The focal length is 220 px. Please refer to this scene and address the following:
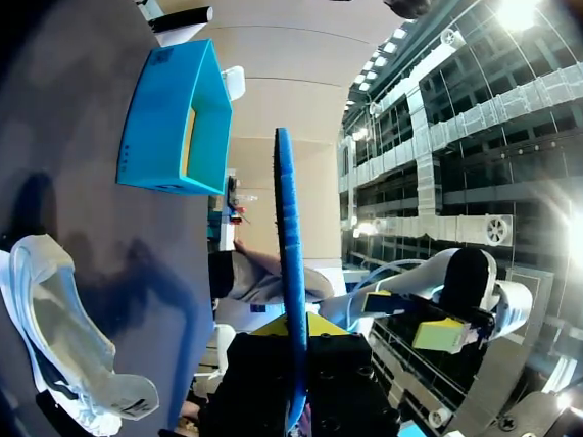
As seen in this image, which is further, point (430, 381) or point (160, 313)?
point (430, 381)

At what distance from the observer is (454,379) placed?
2.435 metres

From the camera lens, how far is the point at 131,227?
35.2 cm

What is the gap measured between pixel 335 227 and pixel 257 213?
908mm

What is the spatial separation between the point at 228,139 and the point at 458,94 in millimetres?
4507

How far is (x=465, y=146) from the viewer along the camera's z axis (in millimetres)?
2882

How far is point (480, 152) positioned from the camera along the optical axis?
2594 mm

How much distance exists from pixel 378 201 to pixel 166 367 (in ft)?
19.501

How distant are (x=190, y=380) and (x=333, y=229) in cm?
217.1

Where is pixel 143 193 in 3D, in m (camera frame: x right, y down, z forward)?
(-0.330, -0.060, 0.398)

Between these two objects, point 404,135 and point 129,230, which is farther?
point 404,135

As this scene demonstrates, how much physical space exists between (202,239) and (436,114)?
4792mm

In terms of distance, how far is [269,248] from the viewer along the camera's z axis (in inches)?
92.98

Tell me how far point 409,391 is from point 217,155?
6.027m

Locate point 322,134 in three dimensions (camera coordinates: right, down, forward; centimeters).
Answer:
(38.2, -108.5, 260.8)

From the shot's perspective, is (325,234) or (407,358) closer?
(325,234)

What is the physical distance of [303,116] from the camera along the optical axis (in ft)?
7.913

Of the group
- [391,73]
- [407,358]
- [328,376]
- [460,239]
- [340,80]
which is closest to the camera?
[328,376]

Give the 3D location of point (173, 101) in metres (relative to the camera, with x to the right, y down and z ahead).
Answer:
(-0.207, -0.205, 0.295)

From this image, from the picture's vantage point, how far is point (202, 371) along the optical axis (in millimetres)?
1340

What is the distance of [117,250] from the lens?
0.301m

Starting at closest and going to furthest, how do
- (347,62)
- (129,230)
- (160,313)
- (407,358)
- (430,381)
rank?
(129,230)
(160,313)
(347,62)
(430,381)
(407,358)

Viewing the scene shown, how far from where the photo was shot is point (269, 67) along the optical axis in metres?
1.830
